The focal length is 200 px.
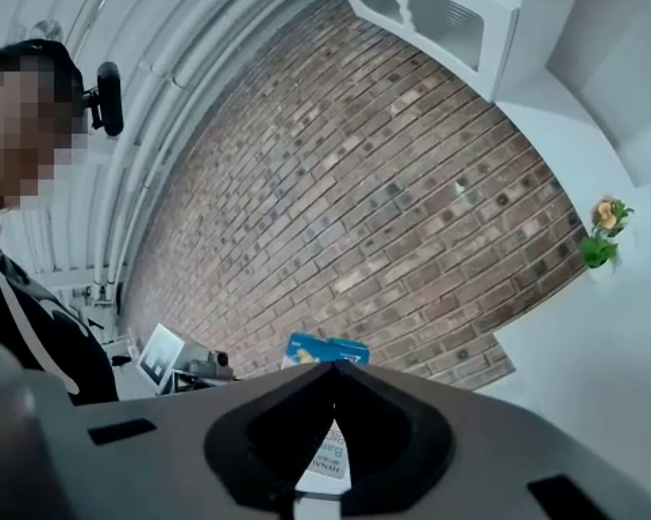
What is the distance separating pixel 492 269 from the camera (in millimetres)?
508

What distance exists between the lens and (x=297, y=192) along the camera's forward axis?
807 millimetres

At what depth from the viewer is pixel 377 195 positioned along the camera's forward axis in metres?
0.66

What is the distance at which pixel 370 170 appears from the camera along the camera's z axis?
666 millimetres

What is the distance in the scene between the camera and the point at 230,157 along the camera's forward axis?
3.289ft

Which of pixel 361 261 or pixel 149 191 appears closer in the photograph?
pixel 361 261

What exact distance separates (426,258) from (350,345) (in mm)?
500

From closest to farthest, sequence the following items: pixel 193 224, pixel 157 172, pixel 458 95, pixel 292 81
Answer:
pixel 458 95, pixel 292 81, pixel 193 224, pixel 157 172

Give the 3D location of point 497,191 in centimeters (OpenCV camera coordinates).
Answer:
(51.4, -20.9, 48.4)

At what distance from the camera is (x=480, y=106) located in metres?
0.47

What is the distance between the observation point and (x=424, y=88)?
1.801 ft

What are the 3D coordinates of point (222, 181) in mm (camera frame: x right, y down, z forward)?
(-575, -433, 1037)

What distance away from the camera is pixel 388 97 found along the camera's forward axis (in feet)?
2.01

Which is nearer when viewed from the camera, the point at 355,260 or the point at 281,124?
the point at 355,260

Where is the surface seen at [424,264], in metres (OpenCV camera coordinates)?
(0.312, 0.013, 0.603)

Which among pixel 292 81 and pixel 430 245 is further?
pixel 292 81

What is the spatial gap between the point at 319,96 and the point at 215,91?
34.96 inches

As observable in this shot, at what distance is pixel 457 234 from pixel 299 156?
66.7 cm

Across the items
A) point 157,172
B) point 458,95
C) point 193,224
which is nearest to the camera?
point 458,95

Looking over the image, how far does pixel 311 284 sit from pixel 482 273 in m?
0.60

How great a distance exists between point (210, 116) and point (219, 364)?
1535mm

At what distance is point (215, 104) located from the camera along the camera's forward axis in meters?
1.09

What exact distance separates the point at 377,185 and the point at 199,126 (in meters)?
1.38
